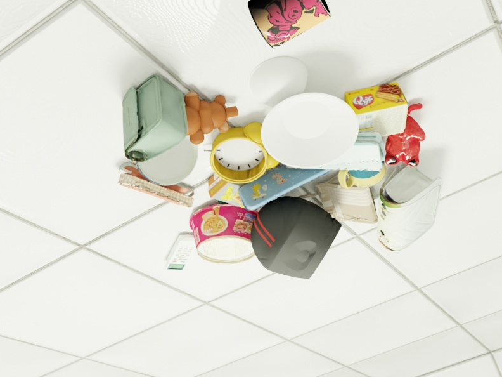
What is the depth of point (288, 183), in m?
1.162
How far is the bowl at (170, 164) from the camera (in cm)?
107.9
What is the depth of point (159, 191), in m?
1.175
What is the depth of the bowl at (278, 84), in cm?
102.9
